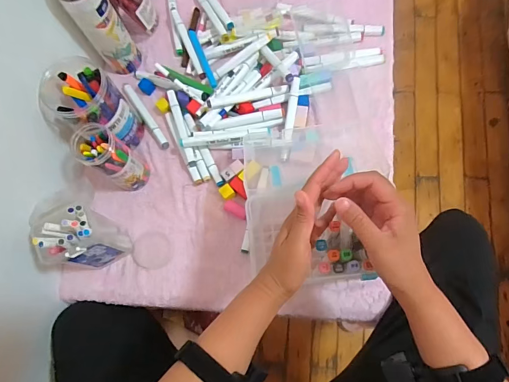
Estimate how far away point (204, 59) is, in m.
0.628
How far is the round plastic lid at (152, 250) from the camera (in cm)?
58.0
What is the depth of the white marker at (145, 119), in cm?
62.8
